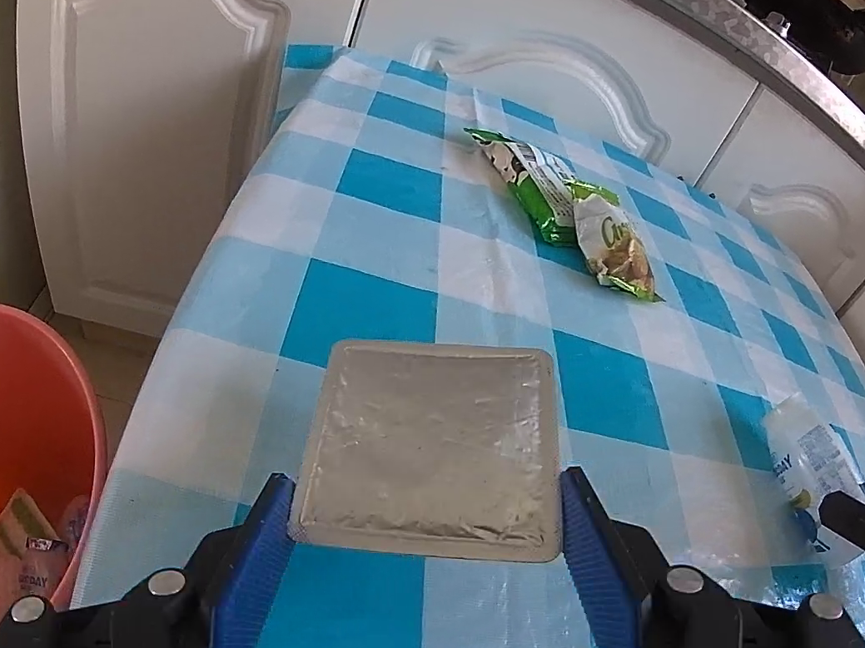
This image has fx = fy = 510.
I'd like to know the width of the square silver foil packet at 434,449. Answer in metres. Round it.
I'd say 0.06 metres.
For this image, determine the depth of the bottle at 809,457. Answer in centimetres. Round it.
Roughly 20 centimetres from the viewpoint.
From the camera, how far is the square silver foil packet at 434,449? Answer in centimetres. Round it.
Maybe 12 centimetres.
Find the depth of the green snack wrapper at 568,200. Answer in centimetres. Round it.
It's roughly 30 centimetres from the lens.
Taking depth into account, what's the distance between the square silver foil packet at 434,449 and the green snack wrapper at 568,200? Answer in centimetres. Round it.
Looks like 23 centimetres.
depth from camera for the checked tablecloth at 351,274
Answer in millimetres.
I'd say 210 millimetres.
